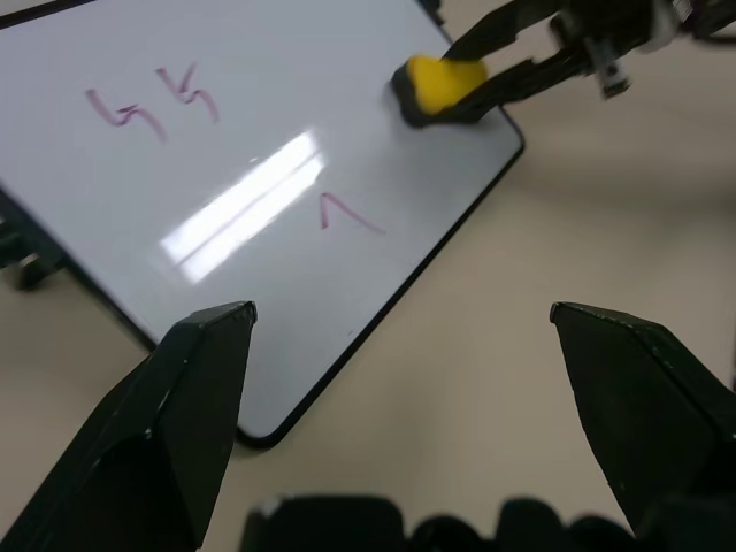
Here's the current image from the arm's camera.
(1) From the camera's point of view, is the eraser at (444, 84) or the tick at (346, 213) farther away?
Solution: The eraser.
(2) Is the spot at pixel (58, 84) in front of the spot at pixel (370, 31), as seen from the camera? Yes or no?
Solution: Yes.
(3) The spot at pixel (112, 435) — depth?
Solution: 2.3 inches.
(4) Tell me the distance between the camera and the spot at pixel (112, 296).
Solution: 6.5 inches.
